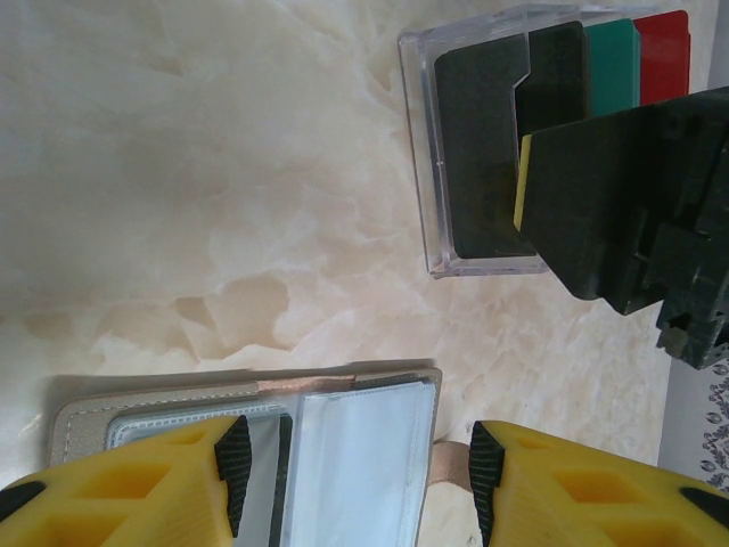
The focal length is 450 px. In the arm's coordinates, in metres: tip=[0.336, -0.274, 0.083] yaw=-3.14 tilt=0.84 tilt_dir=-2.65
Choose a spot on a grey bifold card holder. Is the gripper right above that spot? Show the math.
Grey bifold card holder: at (343, 441)
Going straight down, the gripper lands at: (210, 370)
Gap right in the picture ≈ 0.048 m
Gap up in the picture ≈ -0.035 m
Picture right, in the arm's axes = (cos(yaw), sin(yaw)) = (cos(-3.14), sin(-3.14)) = (-1.000, -0.002)
Picture up, in the arm's axes = (-sin(yaw), cos(yaw)) = (0.002, -1.000)
Move = gap right · picture right + gap up · picture up = 0.048 · (-1.000, -0.002) + (-0.035) · (0.002, -1.000) = (-0.048, 0.035) m
New position = tip + move = (0.336, -0.274) + (-0.048, 0.035) = (0.288, -0.239) m
Length of the move = √((-0.048)² + 0.035²) = 0.059 m
Lined up (within 0.02 m)? 0.059 ≥ 0.02, so no
